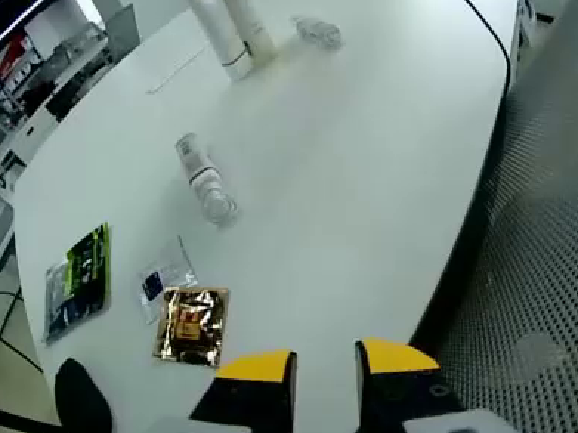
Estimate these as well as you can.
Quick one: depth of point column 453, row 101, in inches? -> 10.2 inches
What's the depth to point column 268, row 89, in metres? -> 0.379 metres
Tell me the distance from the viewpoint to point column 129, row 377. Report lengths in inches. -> 8.9 inches
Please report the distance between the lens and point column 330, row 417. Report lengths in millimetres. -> 161 millimetres
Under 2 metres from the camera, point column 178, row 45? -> Yes
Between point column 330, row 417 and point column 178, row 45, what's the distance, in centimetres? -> 84.9 centimetres
